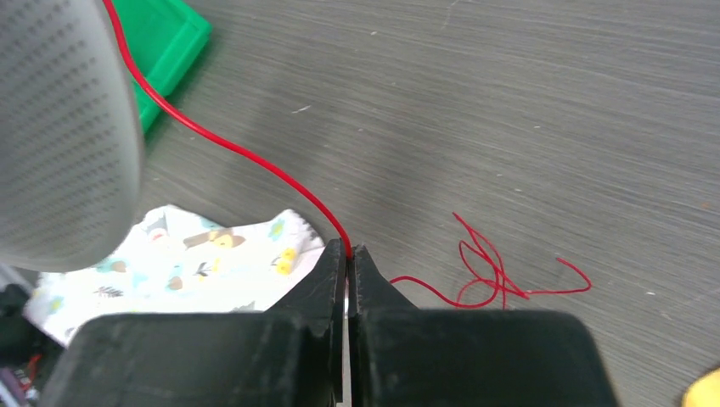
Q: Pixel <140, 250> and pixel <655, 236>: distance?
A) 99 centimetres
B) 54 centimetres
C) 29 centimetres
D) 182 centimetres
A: B)
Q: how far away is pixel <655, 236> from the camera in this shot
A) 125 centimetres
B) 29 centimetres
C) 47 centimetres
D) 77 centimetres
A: B)
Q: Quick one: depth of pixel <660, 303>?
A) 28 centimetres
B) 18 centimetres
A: A)
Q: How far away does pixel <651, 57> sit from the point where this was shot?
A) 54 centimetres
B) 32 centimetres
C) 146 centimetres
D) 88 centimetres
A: B)
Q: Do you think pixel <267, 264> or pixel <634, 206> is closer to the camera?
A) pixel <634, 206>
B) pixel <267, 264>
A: A)
